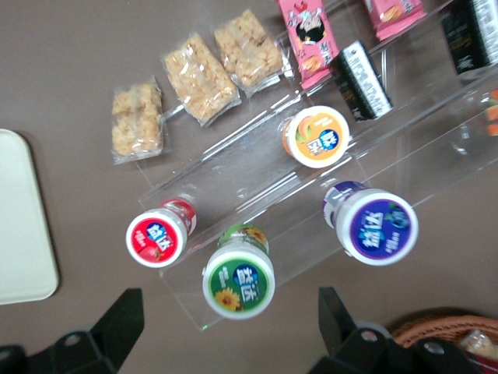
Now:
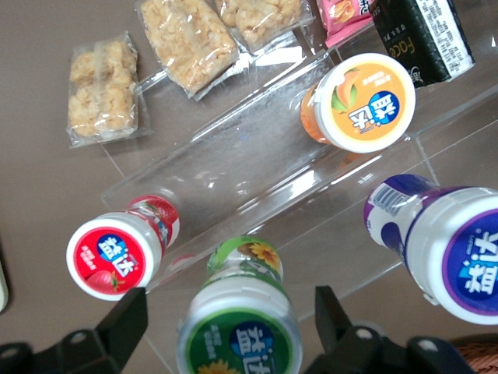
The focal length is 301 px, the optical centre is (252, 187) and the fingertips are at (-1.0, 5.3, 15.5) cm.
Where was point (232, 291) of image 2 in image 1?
[234, 249]
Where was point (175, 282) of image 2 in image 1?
[195, 257]
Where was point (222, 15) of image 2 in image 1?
[226, 65]
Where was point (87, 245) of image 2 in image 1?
[140, 230]
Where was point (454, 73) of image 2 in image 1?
[379, 114]
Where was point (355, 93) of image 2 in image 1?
[310, 130]
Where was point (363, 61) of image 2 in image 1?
[315, 110]
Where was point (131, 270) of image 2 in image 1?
[168, 246]
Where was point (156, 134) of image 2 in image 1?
[175, 152]
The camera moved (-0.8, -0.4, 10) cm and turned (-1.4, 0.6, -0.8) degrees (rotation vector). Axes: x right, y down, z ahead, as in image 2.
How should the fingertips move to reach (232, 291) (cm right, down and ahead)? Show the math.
In image 1: (234, 249)
Lens distortion: small
Corrected for the turn = (234, 249) rotated by (1.4, -0.6, 0.8) degrees = (230, 241)
Disparity in y = 241 - 291 = -50 px
Pixels from centre = 241 - 187 = 54 px
Depth = (focal length * move down - pixels from centre * move ahead) / disparity = (301 * (-0.4) - 54 * 10) / (-50) = (-120.4 - 540) / (-50) = -660.4 / (-50) = 13.2 cm
Right of the camera = (x - centre x) * depth / focal length = (232 - 252) * 13.2 / 301 = -0.9 cm
Down from the camera = (y - centre y) * depth / focal length = (291 - 187) * 13.2 / 301 = 4.6 cm
Offset = (right, down, depth) - fingertips = (-0.9, 4.6, 13.2) - (-1.0, 5.3, 15.5) = (0.1, -0.7, -2.3) cm
Would closing now pinch that exact spot? maybe
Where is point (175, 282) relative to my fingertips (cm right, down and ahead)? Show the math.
In image 1: (195, 257)
Lens distortion: small
Corrected for the turn = (195, 257) rotated by (1.4, -0.6, 0.8) degrees = (191, 249)
Disparity in y = 249 - 282 = -33 px
Pixels from centre = 249 - 187 = 62 px
Depth = (focal length * move down - pixels from centre * move ahead) / disparity = (301 * (-0.4) - 62 * 10) / (-33) = (-120.4 - 620) / (-33) = -740.4 / (-33) = 22.4 cm
Right of the camera = (x - centre x) * depth / focal length = (175 - 252) * 22.4 / 301 = -5.7 cm
Down from the camera = (y - centre y) * depth / focal length = (282 - 187) * 22.4 / 301 = 7.1 cm
Offset = (right, down, depth) - fingertips = (-5.7, 7.1, 22.4) - (-1.0, 5.3, 15.5) = (-4.7, 1.8, 6.9) cm
Would closing now pinch that exact spot? no
